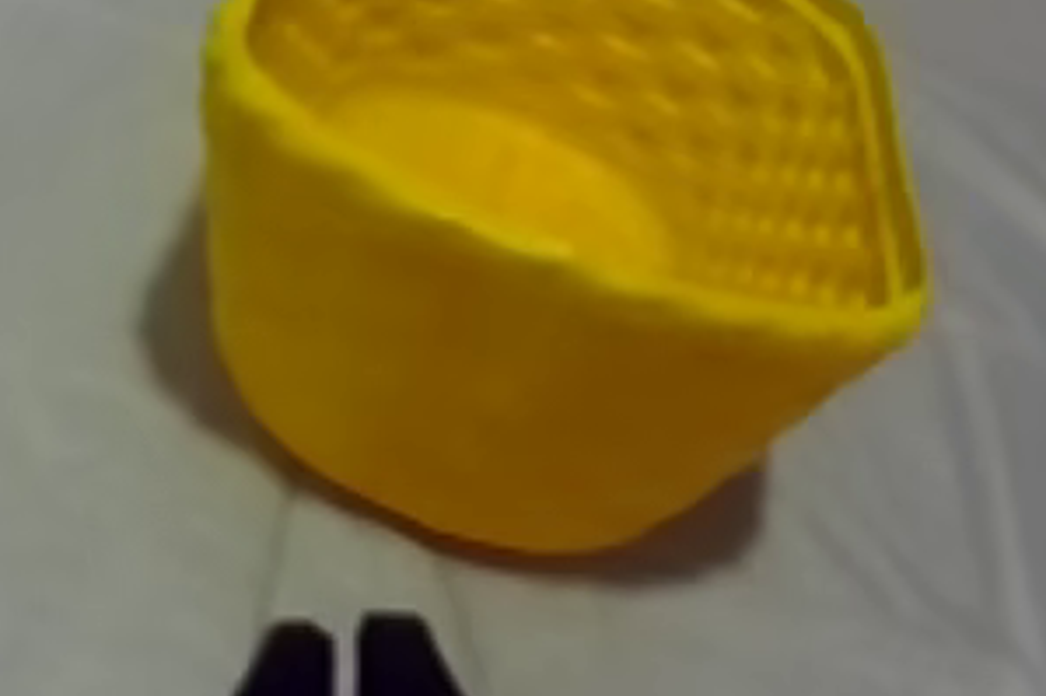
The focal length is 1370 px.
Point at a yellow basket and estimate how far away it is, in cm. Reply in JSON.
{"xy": [610, 183], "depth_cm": 47.1}
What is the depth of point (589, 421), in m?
0.298
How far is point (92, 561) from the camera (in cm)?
31.0
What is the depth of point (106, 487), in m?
0.326
